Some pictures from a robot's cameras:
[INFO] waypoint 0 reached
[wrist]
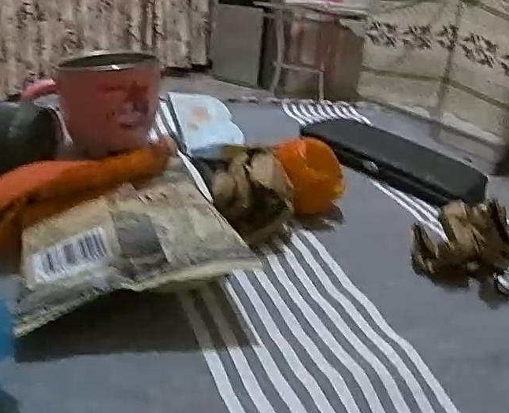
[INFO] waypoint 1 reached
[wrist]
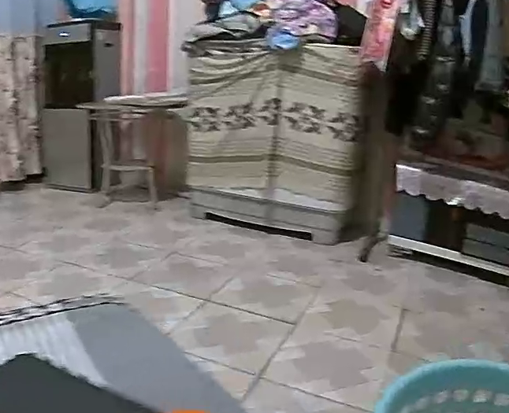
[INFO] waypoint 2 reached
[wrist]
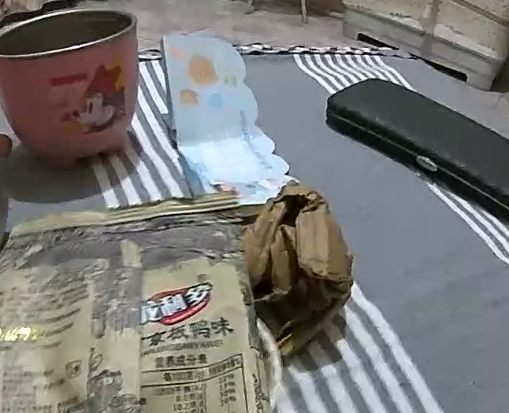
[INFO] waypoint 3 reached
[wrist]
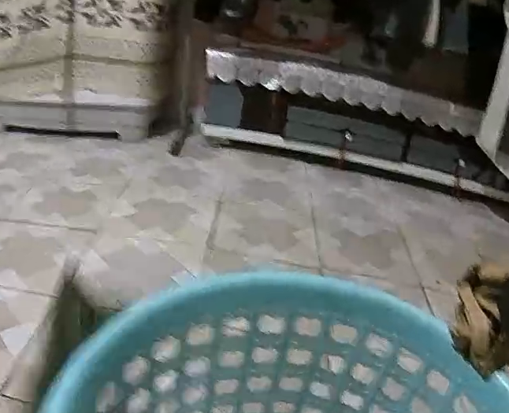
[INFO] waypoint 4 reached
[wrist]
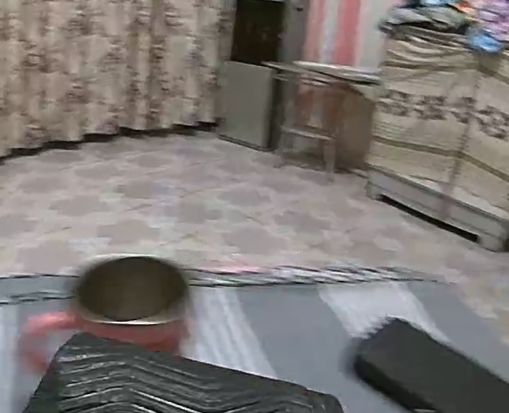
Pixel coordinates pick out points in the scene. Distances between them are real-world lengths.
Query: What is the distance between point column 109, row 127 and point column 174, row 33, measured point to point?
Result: ~68.0 cm
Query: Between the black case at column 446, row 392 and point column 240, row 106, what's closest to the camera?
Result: the black case at column 446, row 392
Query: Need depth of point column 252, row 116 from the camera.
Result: ~287.9 cm
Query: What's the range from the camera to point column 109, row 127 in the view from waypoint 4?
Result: ~265.6 cm
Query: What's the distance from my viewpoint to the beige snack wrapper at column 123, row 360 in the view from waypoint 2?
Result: ~12.4 cm
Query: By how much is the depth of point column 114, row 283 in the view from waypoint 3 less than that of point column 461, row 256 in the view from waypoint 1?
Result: 89.7 cm
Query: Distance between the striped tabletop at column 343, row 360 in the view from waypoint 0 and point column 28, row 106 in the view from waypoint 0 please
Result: ~21.7 cm
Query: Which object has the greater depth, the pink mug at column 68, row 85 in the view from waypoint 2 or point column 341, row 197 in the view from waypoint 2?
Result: point column 341, row 197 in the view from waypoint 2
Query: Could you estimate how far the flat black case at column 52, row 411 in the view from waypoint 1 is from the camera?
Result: ~28.4 cm
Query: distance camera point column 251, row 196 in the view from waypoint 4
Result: ~209.0 cm
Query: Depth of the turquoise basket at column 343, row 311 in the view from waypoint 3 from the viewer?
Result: ~28.9 cm
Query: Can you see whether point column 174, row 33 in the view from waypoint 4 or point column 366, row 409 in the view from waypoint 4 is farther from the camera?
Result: point column 174, row 33 in the view from waypoint 4
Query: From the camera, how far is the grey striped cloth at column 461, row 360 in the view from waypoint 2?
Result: ~17.0 cm
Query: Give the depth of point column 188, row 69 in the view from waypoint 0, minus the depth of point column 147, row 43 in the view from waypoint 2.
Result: 129.1 cm
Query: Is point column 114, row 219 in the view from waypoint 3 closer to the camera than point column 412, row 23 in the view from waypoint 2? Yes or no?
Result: yes
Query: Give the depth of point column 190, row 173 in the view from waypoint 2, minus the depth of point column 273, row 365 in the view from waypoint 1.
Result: -97.7 cm
